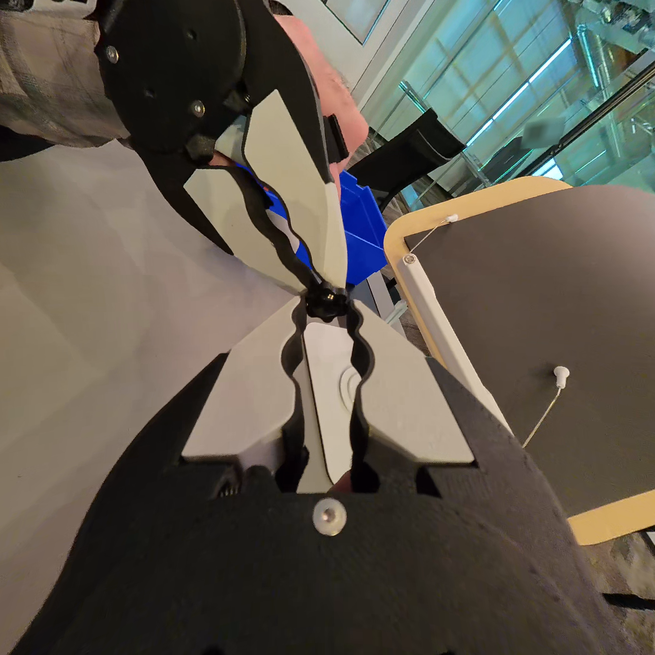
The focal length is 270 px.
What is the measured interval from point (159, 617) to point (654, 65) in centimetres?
199.5

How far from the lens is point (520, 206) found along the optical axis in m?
0.316

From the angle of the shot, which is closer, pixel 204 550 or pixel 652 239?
pixel 204 550

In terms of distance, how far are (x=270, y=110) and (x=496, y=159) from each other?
5.724 metres

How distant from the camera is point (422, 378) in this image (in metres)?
0.085

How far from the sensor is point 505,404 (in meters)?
0.238

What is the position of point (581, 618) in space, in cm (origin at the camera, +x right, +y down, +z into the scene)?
(3.9, 4.4, 4.2)

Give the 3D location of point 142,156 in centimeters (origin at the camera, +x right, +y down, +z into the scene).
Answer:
(-9.3, -8.6, 13.8)

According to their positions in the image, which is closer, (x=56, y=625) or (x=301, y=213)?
(x=56, y=625)

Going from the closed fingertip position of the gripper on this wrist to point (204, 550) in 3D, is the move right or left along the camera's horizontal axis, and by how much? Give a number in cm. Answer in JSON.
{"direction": "left", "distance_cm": 2.1}

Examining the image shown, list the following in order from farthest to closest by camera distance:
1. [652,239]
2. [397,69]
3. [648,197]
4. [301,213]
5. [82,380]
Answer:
[397,69] → [648,197] → [652,239] → [82,380] → [301,213]

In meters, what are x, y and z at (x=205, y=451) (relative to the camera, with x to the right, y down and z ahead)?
(-0.028, 0.029, 0.064)

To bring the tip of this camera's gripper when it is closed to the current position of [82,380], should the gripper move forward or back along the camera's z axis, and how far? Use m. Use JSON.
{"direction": "forward", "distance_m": 0.068}

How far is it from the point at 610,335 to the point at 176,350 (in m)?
0.414

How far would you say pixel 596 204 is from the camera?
1.031 feet

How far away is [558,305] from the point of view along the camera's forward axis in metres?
0.269

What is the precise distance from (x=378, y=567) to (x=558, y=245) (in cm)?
36.8

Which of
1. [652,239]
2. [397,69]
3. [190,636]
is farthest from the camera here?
[397,69]

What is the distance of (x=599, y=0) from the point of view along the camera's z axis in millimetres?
3307

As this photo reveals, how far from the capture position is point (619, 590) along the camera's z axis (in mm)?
2061

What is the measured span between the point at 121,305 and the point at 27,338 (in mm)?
70

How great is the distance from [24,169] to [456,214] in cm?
45.9

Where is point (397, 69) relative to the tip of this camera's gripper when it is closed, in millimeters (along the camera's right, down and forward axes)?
(1047, -3866, 3974)

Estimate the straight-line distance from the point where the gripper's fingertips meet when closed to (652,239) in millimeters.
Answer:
390

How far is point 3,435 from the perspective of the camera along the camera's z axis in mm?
182

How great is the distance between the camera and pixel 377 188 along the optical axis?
1379 millimetres

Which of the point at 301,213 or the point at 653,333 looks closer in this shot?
the point at 301,213
